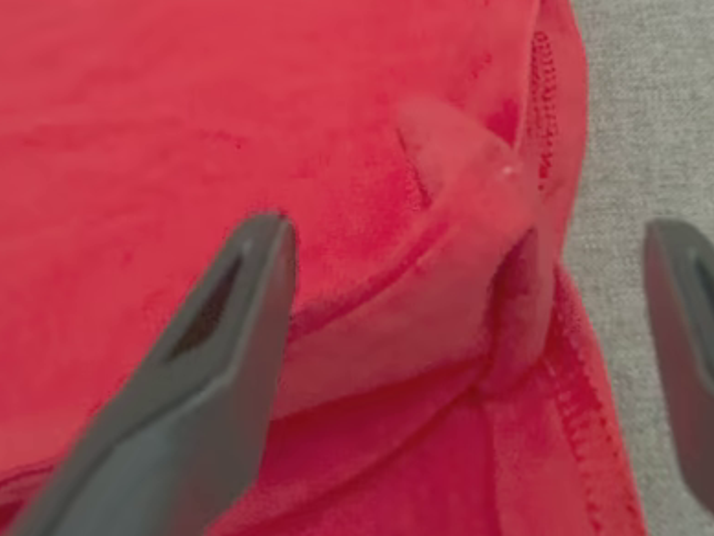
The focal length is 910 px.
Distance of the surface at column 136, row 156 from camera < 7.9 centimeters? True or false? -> false
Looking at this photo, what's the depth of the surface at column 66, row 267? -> That's 18 centimeters.
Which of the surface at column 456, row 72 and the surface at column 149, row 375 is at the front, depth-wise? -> The surface at column 149, row 375 sits closer.
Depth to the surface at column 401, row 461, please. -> Around 15 centimeters.
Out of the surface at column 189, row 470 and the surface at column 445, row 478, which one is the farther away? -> Farther: the surface at column 445, row 478
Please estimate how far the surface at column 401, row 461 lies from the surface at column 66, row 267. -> Best guess: 7 centimeters.
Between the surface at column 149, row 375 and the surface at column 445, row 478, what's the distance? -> That's roughly 7 centimeters.
